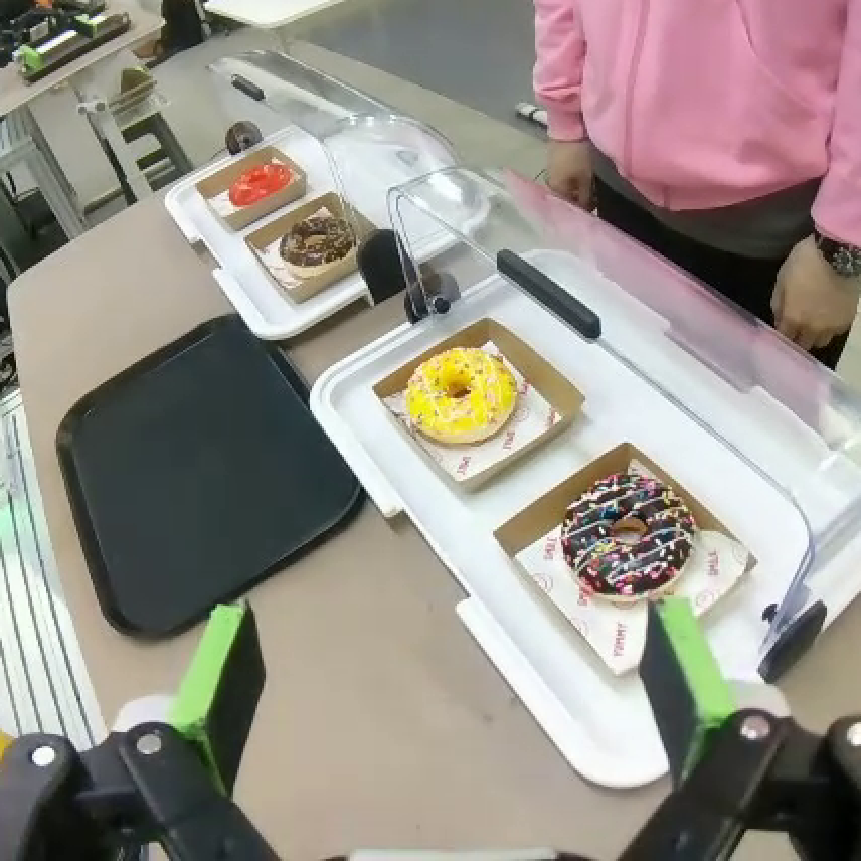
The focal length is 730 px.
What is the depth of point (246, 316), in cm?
76.8
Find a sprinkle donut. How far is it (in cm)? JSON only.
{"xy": [630, 528], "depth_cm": 47.8}
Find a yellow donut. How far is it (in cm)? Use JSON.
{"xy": [459, 397], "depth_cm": 61.4}
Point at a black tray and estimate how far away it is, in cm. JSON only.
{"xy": [206, 477], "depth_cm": 65.8}
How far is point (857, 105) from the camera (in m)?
0.447
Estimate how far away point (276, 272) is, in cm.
83.4
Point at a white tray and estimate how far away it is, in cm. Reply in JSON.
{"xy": [594, 711], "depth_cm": 43.2}
